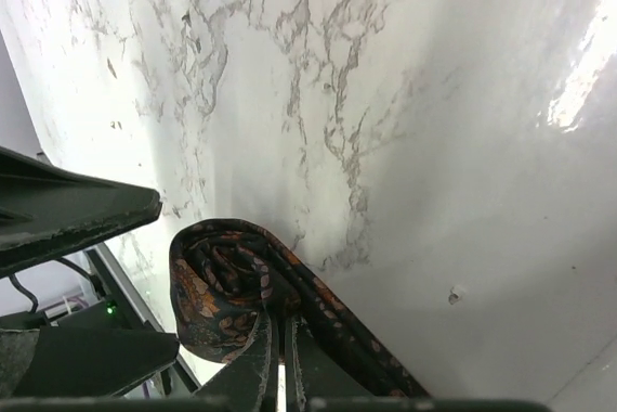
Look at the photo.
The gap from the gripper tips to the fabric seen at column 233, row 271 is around 0.03 metres.
